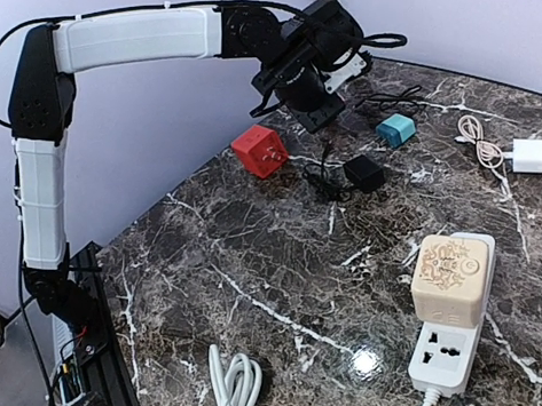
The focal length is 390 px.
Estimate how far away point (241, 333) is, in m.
0.44
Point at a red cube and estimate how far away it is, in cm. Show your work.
Location: (259, 148)
Edge pixels: (247, 132), (275, 169)
Size in the image = sqrt((275 - 247)^2 + (169 - 132)^2) = 46 px
Physical size ≈ 7.8 cm
Depth = focal length * physical size / size in the image = 390 * 7.8 / 46 = 66.1 cm
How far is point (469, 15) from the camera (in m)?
0.53
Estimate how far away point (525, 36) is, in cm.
46.4
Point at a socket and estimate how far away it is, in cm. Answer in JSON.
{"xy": [442, 358], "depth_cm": 29.3}
